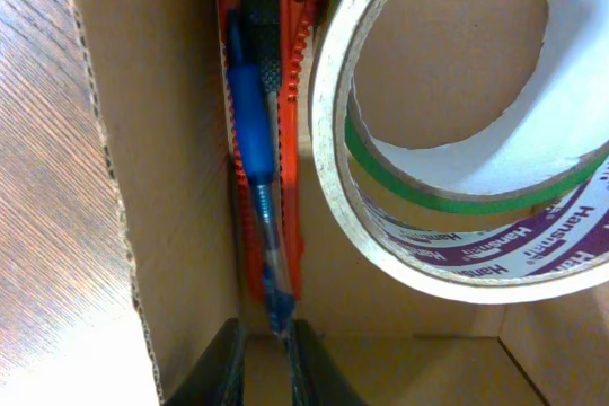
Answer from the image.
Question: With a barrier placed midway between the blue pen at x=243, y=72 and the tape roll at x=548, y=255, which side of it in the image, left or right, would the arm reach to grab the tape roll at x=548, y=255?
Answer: Right.

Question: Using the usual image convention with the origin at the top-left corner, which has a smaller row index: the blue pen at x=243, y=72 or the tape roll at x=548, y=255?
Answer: The blue pen.

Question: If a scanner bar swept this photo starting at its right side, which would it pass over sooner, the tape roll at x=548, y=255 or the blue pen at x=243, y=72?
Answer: The tape roll.

